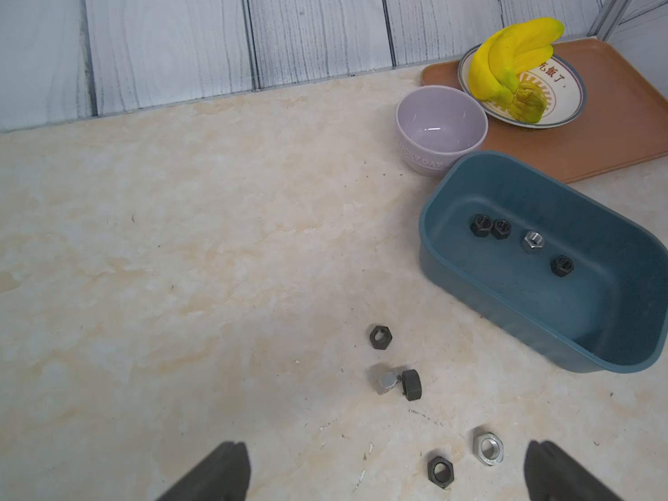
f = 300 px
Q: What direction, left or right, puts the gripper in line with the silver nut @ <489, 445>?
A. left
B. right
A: B
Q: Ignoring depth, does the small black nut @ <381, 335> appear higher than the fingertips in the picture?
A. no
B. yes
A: B
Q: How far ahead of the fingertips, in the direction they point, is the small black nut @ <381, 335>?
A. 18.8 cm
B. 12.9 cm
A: A
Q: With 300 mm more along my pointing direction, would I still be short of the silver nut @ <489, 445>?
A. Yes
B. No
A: B
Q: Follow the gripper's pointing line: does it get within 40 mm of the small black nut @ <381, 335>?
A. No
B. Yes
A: A
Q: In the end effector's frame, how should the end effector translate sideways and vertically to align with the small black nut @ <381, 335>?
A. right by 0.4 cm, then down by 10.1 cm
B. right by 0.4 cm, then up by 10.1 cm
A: A
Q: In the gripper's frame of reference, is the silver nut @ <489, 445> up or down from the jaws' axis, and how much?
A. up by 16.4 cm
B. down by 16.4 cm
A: B
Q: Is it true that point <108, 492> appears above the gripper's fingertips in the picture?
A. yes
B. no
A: B
